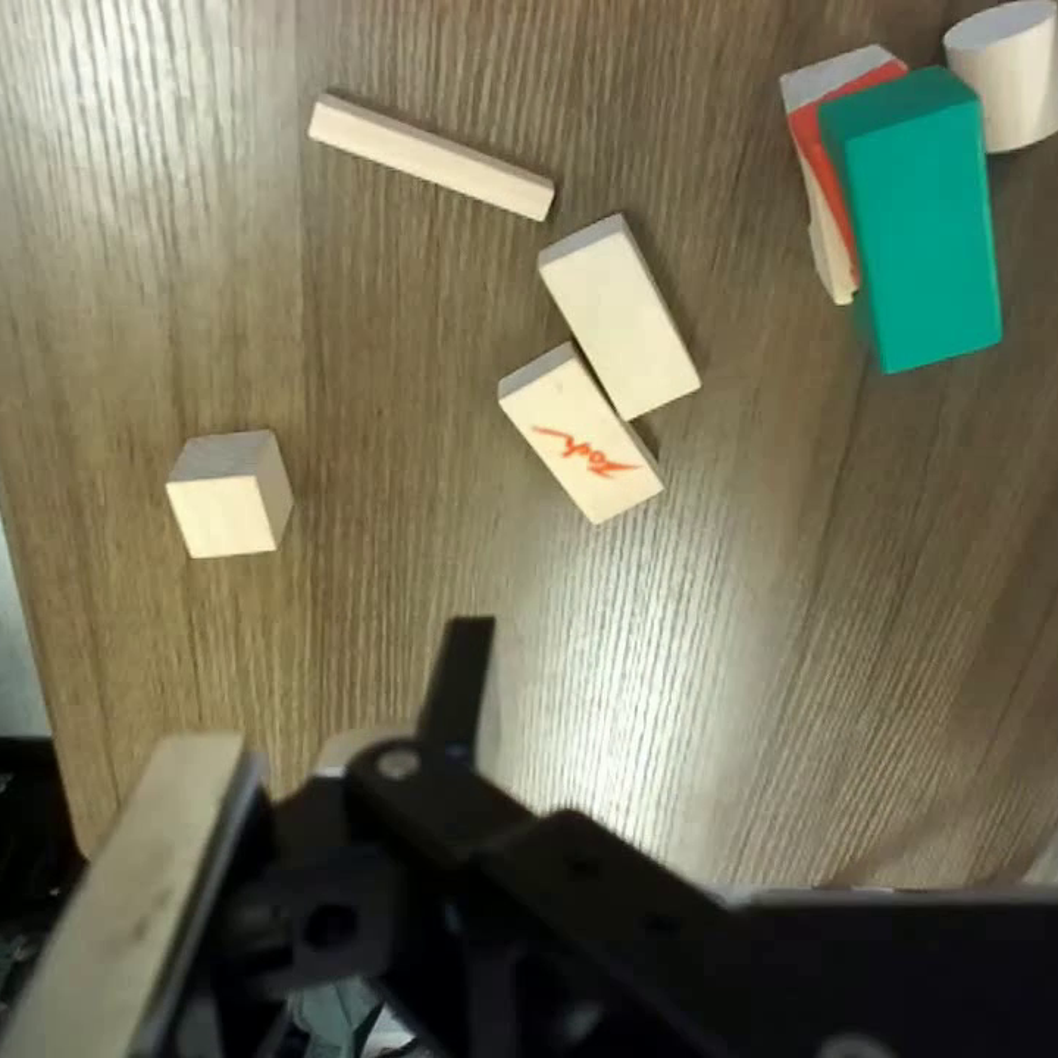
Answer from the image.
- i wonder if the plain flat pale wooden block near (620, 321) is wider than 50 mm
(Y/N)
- N.
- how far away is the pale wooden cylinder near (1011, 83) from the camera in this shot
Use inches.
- Around 11.3 in.
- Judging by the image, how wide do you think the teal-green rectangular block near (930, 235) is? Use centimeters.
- Around 3.1 cm.
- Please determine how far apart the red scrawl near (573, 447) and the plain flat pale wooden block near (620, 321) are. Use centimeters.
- Around 4.9 cm.
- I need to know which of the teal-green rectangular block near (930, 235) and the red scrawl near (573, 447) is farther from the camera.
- The red scrawl.
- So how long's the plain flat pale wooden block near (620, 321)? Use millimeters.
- Around 63 mm.
